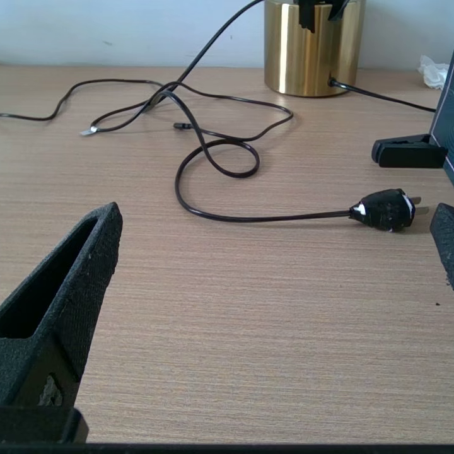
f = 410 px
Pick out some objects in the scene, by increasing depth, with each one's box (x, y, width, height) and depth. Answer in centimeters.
1. black power plug: [349, 189, 79, 43], 29.3 cm
2. black plastic clip: [372, 134, 76, 34], 36.1 cm
3. gold metal cylinder: [264, 0, 102, 96], 46.7 cm
4. crumpled white tissue: [418, 55, 32, 35], 49.8 cm

